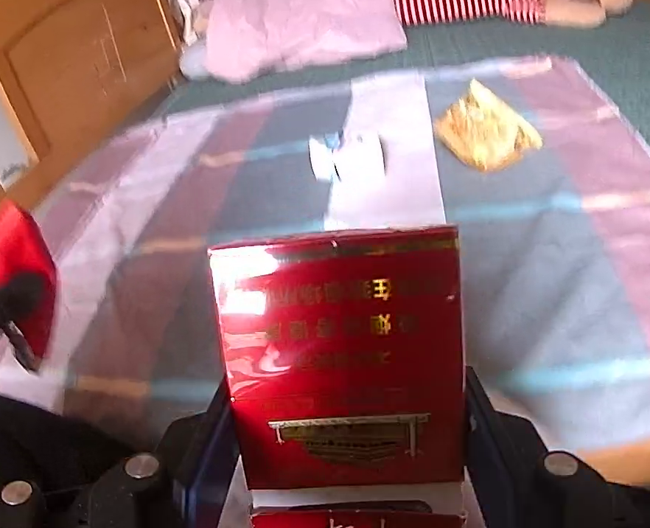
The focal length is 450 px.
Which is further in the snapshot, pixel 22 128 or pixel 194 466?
pixel 22 128

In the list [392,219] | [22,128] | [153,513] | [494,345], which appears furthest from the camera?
[22,128]

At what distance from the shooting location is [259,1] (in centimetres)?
102.3

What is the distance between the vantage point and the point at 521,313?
34.7cm

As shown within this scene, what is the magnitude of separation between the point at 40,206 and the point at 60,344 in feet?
1.33

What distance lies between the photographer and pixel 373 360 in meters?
0.10

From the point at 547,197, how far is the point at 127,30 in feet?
3.42

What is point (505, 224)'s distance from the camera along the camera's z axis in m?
0.43

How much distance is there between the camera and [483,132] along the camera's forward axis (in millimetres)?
496

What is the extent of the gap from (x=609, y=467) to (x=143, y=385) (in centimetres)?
40.5

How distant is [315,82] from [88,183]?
49.5cm

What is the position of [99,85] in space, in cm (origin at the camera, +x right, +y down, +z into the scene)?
(-52.0, -40.5, 89.0)

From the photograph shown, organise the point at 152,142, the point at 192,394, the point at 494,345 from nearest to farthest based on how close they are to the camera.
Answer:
the point at 494,345 → the point at 192,394 → the point at 152,142

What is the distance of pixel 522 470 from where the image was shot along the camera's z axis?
0.233 ft

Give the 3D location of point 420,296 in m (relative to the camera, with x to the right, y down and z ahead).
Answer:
(0.020, 0.007, 0.095)

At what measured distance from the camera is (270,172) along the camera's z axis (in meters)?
0.63

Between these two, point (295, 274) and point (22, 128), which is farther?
point (22, 128)

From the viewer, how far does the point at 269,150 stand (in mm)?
682

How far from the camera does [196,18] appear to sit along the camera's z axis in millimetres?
1170

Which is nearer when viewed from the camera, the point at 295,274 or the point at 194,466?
the point at 194,466

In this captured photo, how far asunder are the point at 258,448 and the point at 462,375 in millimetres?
51

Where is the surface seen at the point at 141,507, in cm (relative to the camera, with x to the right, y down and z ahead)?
(-3.2, 4.1, 6.5)

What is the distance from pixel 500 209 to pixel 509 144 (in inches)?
3.45
